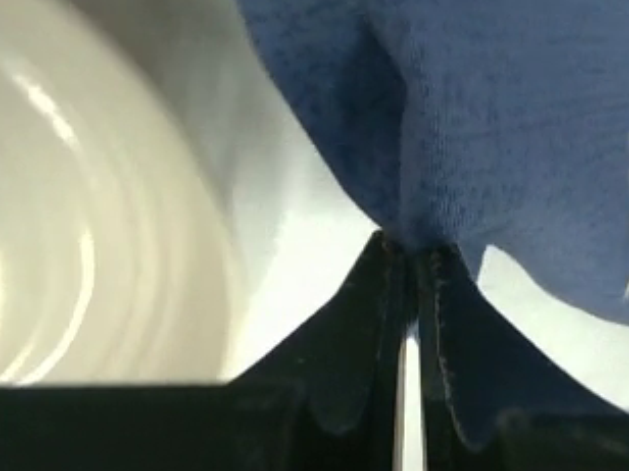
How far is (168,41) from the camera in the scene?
0.533 ft

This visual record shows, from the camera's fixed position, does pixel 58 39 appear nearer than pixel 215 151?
Yes

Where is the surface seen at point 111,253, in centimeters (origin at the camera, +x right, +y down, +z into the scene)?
(-4.7, 0.4, 19.5)

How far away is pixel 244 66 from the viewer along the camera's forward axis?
0.555 ft

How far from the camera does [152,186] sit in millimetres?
184

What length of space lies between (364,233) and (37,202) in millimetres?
78

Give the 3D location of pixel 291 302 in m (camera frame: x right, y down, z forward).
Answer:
(-0.006, 0.018, 0.219)

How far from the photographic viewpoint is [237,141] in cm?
18.1

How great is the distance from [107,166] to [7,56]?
32mm

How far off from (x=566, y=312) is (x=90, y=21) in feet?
0.53

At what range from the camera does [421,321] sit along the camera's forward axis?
0.10 meters

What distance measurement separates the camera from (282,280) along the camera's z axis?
0.699 feet

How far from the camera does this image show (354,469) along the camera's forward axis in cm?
4.6

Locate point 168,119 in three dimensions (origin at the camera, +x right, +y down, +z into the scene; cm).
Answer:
(-3.1, -2.5, 17.4)

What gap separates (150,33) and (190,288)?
7.1 cm

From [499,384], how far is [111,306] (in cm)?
14.3

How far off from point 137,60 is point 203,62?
0.01 meters

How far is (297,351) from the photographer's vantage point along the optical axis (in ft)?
0.30

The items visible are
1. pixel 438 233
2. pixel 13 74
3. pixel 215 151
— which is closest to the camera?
pixel 438 233

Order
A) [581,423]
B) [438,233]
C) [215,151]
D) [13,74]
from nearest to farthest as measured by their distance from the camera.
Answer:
[581,423] < [438,233] < [13,74] < [215,151]

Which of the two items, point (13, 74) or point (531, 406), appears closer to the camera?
point (531, 406)

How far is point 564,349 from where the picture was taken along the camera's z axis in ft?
0.84
